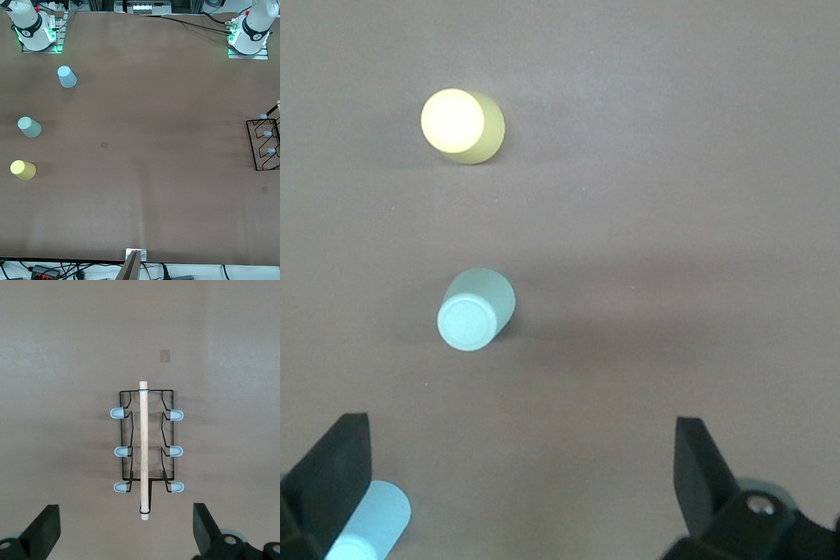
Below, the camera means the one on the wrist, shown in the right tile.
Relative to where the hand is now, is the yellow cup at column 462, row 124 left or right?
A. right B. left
B
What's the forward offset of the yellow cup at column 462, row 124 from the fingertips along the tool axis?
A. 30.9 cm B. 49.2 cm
A
